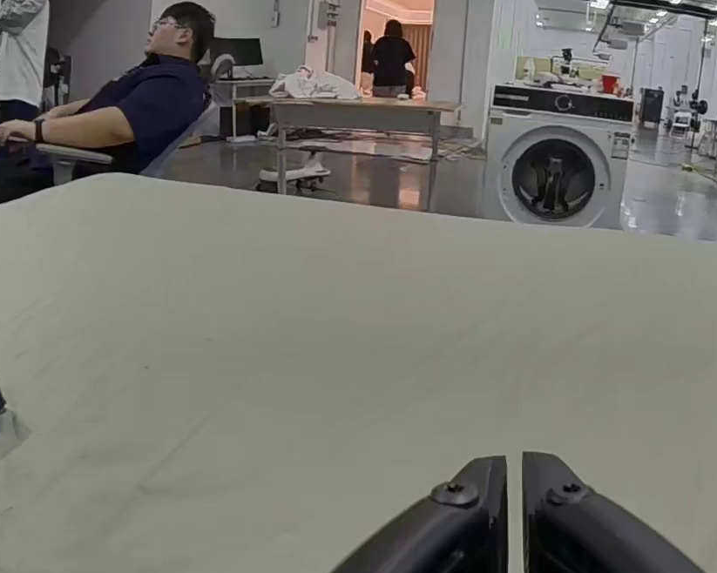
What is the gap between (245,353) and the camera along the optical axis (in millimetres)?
508

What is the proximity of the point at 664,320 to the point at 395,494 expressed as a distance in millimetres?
421

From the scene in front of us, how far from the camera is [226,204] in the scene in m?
1.049

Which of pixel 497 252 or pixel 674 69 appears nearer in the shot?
pixel 497 252

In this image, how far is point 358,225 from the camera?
91.8cm

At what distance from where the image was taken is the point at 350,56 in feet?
22.737

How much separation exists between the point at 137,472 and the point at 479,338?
358 millimetres

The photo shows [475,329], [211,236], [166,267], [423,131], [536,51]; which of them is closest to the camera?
[475,329]

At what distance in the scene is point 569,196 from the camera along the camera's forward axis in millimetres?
1996

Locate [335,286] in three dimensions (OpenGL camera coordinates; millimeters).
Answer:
(-30, 0, -662)

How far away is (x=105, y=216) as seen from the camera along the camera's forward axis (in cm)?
96.4

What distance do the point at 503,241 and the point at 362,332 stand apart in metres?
0.396

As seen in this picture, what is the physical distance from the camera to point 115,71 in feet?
17.453

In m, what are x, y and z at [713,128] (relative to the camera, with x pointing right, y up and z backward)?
(5.083, 2.345, -5.662)

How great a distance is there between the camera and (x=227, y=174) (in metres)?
4.417

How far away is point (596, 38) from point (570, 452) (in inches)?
312.50

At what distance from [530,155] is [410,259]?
1.467 m

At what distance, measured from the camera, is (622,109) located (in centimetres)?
167.3

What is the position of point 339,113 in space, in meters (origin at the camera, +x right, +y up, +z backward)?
(-0.110, 0.739, -2.094)

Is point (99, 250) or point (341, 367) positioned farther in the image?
point (99, 250)

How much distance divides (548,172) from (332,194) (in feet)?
6.319

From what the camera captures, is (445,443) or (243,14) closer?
(445,443)

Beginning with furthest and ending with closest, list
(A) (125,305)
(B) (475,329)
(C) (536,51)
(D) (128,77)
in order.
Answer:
1. (C) (536,51)
2. (D) (128,77)
3. (A) (125,305)
4. (B) (475,329)
